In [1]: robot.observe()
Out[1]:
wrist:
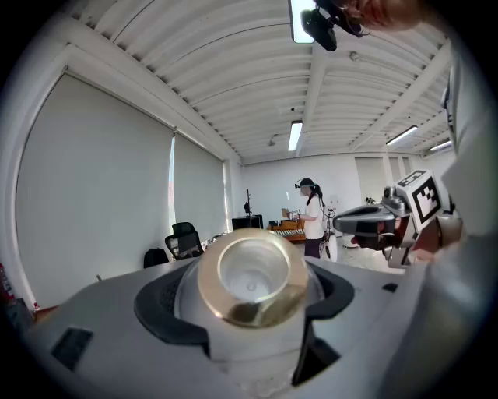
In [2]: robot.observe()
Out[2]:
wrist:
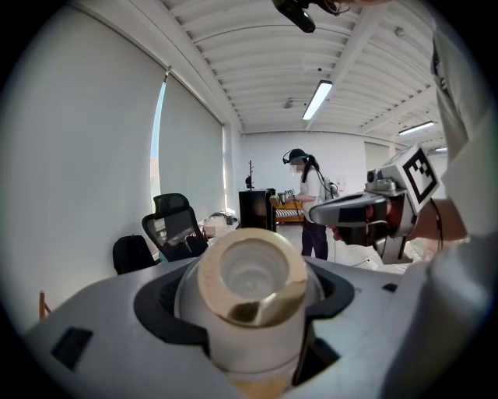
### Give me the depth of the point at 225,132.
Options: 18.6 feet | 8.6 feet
8.6 feet

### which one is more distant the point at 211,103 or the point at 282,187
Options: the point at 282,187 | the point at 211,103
the point at 282,187

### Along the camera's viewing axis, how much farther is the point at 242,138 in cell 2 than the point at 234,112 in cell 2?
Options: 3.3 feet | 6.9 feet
3.3 feet

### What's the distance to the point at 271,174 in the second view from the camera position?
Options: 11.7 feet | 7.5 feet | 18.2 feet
11.7 feet

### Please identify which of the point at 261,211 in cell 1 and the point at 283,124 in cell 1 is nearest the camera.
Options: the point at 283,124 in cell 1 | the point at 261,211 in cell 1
the point at 283,124 in cell 1

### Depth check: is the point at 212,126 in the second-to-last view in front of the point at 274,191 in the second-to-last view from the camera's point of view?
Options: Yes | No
Yes

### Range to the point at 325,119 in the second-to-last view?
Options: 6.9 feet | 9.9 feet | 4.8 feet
6.9 feet

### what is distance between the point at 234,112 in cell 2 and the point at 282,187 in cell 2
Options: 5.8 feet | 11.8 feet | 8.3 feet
8.3 feet

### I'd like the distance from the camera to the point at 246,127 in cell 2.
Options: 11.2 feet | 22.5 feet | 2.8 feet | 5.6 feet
11.2 feet

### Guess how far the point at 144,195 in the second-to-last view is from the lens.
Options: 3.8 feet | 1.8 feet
3.8 feet

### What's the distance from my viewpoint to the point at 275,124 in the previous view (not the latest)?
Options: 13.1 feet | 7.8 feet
7.8 feet

